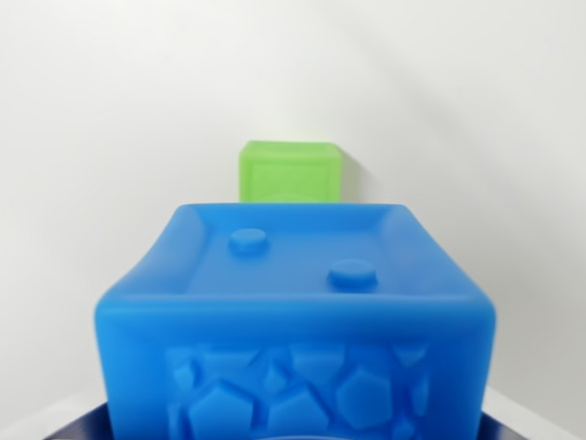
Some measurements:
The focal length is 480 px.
**Question:** Is the blue cube at (295, 329) nearer the camera than the point at (518, 236), or is it the reverse? Answer in JSON.
**Answer:** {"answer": "blue cube at (295, 329)"}

**Question:** The green cube at (290, 171) — depth? Answer in centimeters. Answer in JSON.
**Answer:** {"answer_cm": 25.4}

**Question:** How far is the point at (9, 266) from me, looking through this camera? Answer in centimeters. Answer in JSON.
**Answer:** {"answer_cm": 32.1}

**Question:** Does the point at (377, 13) or the point at (179, 332) sit farther from the camera? Answer in JSON.
**Answer:** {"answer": "point at (377, 13)"}

